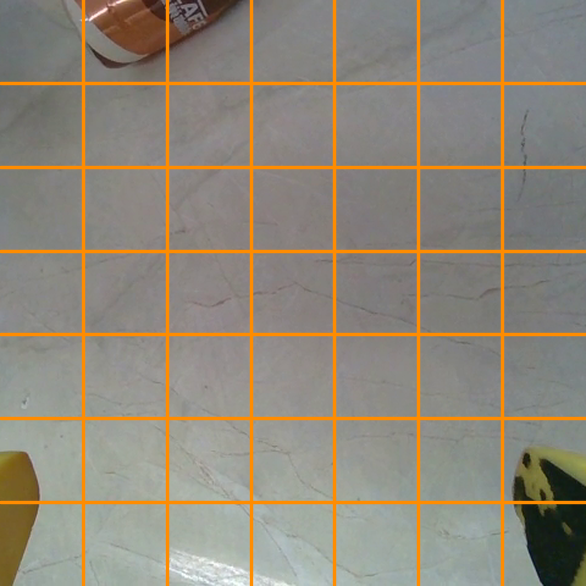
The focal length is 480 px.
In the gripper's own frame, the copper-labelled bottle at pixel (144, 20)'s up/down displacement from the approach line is 9.4 centimetres up.
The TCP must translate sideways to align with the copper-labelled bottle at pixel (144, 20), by 7.5 centimetres to the left.
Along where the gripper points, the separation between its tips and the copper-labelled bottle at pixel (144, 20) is 25.9 centimetres.
